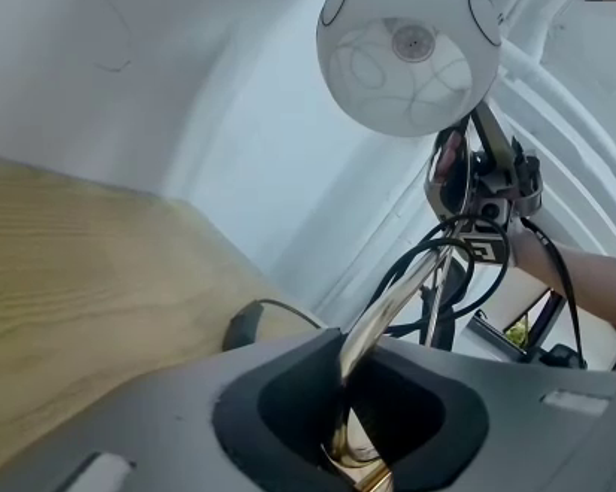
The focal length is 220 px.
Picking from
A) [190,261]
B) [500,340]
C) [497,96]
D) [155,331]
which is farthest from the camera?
[500,340]

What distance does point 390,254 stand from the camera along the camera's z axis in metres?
1.045

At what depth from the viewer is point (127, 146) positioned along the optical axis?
21.5cm

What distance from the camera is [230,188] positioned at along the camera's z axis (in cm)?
45.8

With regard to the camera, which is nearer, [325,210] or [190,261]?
[190,261]

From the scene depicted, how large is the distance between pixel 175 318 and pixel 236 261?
0.491 ft

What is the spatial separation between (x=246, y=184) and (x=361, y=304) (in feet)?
2.710

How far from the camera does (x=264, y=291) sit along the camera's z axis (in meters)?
0.315

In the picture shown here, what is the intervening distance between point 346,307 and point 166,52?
1.103 meters

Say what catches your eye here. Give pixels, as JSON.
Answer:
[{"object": "globe", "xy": [409, 45]}, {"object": "brass stem", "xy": [381, 318]}]

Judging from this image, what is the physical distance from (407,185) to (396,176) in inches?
3.04

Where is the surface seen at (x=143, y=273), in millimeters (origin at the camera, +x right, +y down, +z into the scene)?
(-157, 31, 196)

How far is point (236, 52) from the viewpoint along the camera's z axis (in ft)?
0.747

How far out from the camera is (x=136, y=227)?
0.757 feet

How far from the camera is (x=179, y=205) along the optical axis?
1.112ft

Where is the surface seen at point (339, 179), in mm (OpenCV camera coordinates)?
(172, -366, 1195)

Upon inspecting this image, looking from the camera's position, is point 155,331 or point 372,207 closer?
point 155,331

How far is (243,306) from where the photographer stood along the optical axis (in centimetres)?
26.2
